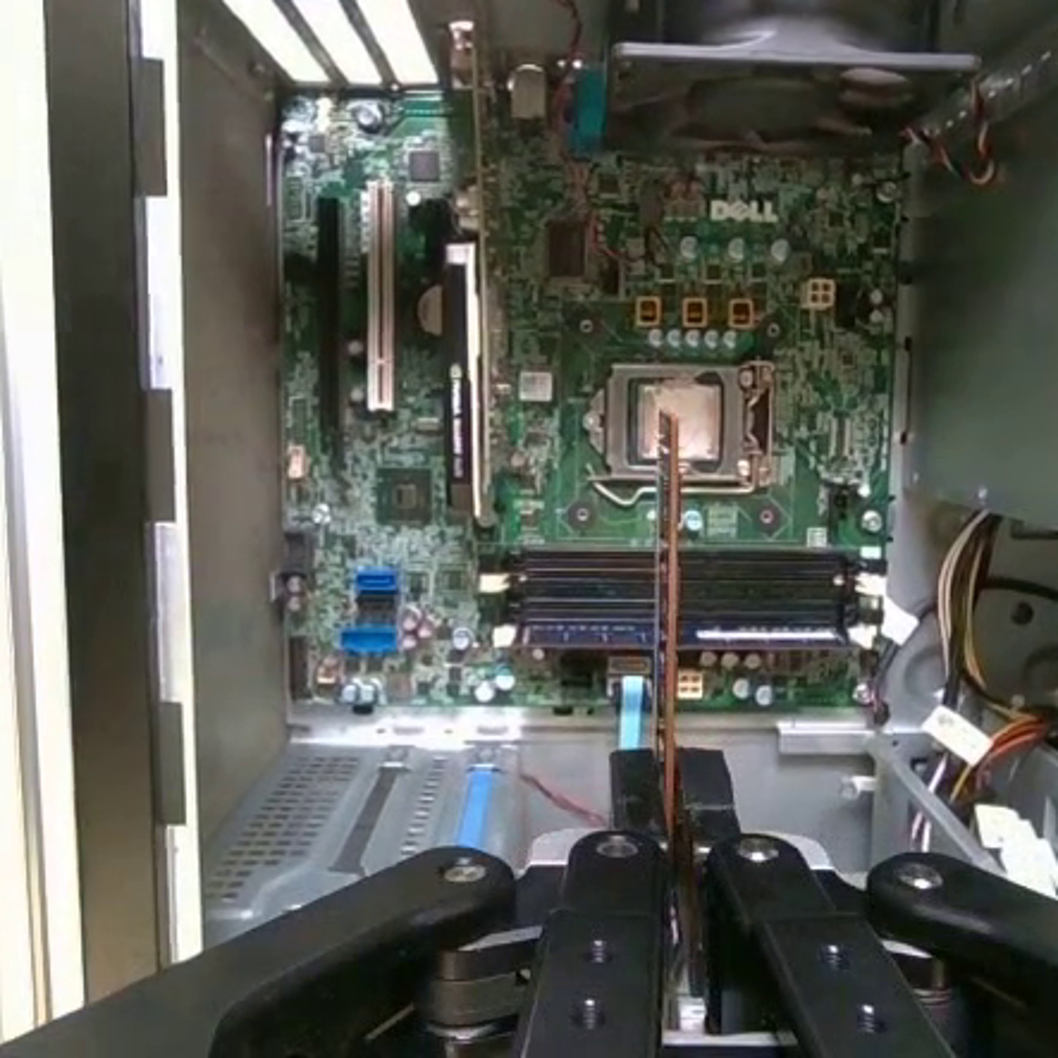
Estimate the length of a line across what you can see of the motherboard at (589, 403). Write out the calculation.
Real size ≈ 24.2 cm
Edge pixels: (285, 399), (890, 408)
Apparent size = √((890 - 285)² + (408 - 399)²) = 605 px
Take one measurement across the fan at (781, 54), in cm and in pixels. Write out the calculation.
Real size ≈ 9.0 cm
Edge pixels: (613, 48), (978, 63)
Apparent size = √((978 - 613)² + (63 - 48)²) = 365 px
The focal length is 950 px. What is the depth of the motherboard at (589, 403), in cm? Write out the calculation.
Depth = focal length · real size / apparent size = 950 · 24.2 / 605 = 38.0 cm
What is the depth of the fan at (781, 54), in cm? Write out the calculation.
Depth = focal length · real size / apparent size = 950 · 9.0 / 365 = 23.4 cm
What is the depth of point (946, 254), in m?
0.352
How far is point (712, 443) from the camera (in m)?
0.376
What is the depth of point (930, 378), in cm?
36.9
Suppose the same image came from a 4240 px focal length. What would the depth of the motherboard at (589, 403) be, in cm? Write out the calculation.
Depth = focal length · real size / apparent size = 4240 · 24.2 / 605 = 169.6 cm
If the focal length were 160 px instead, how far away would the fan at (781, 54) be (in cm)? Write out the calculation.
Depth = focal length · real size / apparent size = 160 · 9.0 / 365 = 3.9 cm
